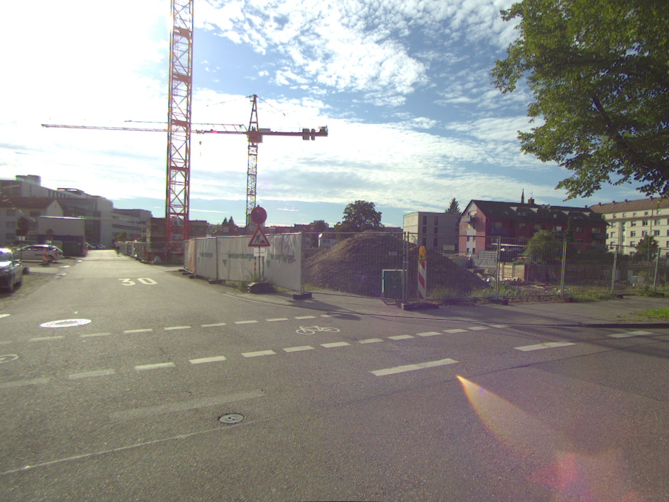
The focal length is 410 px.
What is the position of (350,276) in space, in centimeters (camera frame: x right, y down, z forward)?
(68, 104, 1760)

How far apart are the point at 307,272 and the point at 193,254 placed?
6.31 m

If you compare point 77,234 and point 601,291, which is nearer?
point 601,291

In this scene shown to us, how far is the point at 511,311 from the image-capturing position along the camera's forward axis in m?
10.6

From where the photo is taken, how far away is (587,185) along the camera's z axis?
56.0ft

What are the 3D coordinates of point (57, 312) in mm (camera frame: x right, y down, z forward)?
(-6386, 1363, 9595)

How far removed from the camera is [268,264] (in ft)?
49.2

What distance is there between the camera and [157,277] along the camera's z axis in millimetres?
19764

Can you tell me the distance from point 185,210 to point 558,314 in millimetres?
38721

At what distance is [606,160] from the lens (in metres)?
16.5

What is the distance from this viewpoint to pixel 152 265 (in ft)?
104

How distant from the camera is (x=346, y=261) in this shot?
18.4 meters

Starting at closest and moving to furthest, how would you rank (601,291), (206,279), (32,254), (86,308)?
(86,308) → (601,291) → (206,279) → (32,254)

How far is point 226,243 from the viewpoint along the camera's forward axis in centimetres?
1758

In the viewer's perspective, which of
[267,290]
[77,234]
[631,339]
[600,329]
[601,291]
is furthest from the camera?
[77,234]

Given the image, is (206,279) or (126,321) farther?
(206,279)

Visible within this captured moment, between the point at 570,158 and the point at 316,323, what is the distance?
40.6 ft

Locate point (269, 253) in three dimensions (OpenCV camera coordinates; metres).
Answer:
(-2.37, 0.09, 14.97)

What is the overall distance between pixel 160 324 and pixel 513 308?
877cm

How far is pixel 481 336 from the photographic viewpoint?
765 centimetres

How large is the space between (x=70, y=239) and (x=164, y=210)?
3173cm

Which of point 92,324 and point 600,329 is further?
point 600,329

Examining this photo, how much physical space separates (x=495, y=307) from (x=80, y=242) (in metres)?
74.6
